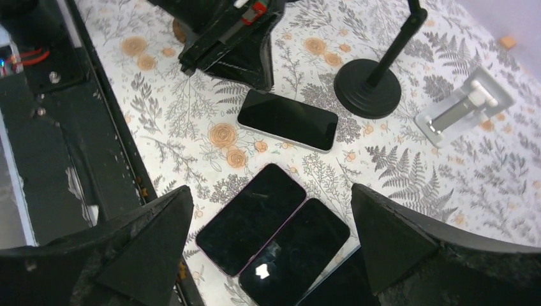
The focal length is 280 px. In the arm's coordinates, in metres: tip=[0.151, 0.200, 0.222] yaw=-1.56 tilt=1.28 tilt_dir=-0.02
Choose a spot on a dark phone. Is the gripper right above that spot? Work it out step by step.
Dark phone: at (233, 237)
Spot straight below the gripper: (257, 237)
Gap right in the picture ≈ -0.029 m
Gap up in the picture ≈ 0.000 m
Picture right, in the arm's axes = (cos(yaw), sin(yaw)) = (cos(-1.56), sin(-1.56)) = (0.011, -1.000)
Picture up, in the arm's axes = (-sin(yaw), cos(yaw)) = (1.000, 0.011)
Move = gap right * picture right + gap up * picture up = -0.029 * (0.011, -1.000) + 0.000 * (1.000, 0.011) = (0.000, 0.029) m
Goal = tip + move = (0.151, 0.200) + (0.000, 0.029) = (0.151, 0.229) m
Length of the move = sqrt(0.000^2 + 0.029^2) = 0.029 m
Lined up (within 0.02 m)? 0.029 >= 0.02, so no
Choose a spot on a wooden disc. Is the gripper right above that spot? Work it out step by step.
Wooden disc: at (175, 31)
Spot straight below the gripper: (257, 237)
Gap right in the picture ≈ -0.141 m
Gap up in the picture ≈ 0.331 m
Picture right, in the arm's axes = (cos(yaw), sin(yaw)) = (cos(-1.56), sin(-1.56)) = (0.011, -1.000)
Picture up, in the arm's axes = (-sin(yaw), cos(yaw)) = (1.000, 0.011)
Move = gap right * picture right + gap up * picture up = -0.141 * (0.011, -1.000) + 0.331 * (1.000, 0.011) = (0.329, 0.145) m
Goal = tip + move = (0.151, 0.200) + (0.329, 0.145) = (0.480, 0.345) m
Length of the move = sqrt(0.329^2 + 0.145^2) = 0.360 m
Lined up (within 0.02 m)? 0.360 >= 0.02, so no
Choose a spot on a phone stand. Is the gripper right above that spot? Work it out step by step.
Phone stand: at (367, 84)
Spot straight below the gripper: (257, 237)
Gap right in the picture ≈ 0.174 m
Gap up in the picture ≈ 0.240 m
Picture right, in the arm's axes = (cos(yaw), sin(yaw)) = (cos(-1.56), sin(-1.56)) = (0.011, -1.000)
Picture up, in the arm's axes = (-sin(yaw), cos(yaw)) = (1.000, 0.011)
Move = gap right * picture right + gap up * picture up = 0.174 * (0.011, -1.000) + 0.240 * (1.000, 0.011) = (0.242, -0.171) m
Goal = tip + move = (0.151, 0.200) + (0.242, -0.171) = (0.393, 0.029) m
Length of the move = sqrt(0.242^2 + (-0.171)^2) = 0.296 m
Lined up (within 0.02 m)? 0.296 >= 0.02, so no
